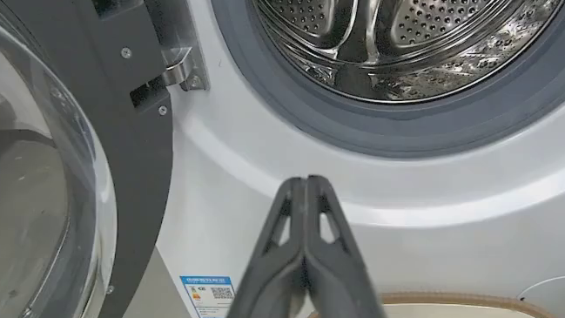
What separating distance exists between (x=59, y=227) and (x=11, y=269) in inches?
2.04

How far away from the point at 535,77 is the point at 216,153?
33.9 centimetres

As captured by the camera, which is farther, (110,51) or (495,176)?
(495,176)

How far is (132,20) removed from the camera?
347mm

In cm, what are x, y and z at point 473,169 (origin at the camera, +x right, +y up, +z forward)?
(20.8, -1.1, 45.5)

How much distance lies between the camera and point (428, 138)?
0.45m

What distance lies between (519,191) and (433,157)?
10.5cm

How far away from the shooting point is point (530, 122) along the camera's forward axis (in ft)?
1.37

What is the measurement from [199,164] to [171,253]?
16.2 centimetres

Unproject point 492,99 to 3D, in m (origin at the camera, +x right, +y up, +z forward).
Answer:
(0.222, 0.063, 0.443)

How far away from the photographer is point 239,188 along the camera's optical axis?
0.49 m

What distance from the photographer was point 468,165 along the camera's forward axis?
1.485 ft

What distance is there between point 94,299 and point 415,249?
35.9cm

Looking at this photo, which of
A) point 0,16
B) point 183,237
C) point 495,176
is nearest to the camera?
point 0,16

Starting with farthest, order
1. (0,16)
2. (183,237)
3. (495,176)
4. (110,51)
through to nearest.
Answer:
(183,237) → (495,176) → (110,51) → (0,16)

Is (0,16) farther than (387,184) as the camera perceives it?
No

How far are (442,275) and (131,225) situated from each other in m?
0.38

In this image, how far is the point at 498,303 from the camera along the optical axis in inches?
19.22

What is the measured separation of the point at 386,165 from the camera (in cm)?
46.9

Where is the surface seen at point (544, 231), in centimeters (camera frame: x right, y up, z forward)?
(30.0, -8.2, 46.6)

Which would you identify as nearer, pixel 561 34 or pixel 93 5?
pixel 93 5

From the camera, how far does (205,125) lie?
18.65 inches

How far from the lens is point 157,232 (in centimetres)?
41.6
